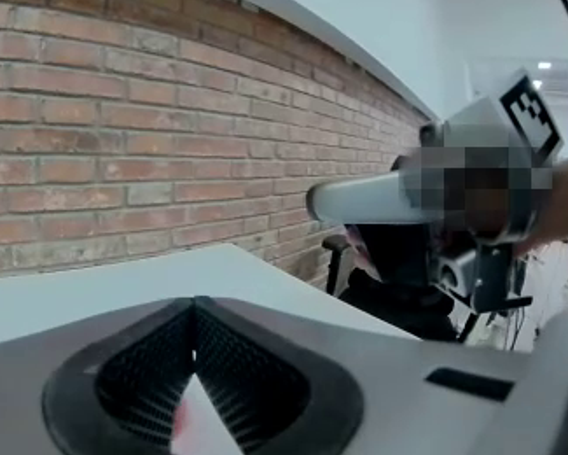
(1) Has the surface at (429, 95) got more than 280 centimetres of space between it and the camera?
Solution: No
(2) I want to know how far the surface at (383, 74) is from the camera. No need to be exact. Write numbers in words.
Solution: One hundred twelve centimetres
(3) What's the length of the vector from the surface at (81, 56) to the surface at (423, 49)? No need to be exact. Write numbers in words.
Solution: One hundred ninety-seven centimetres
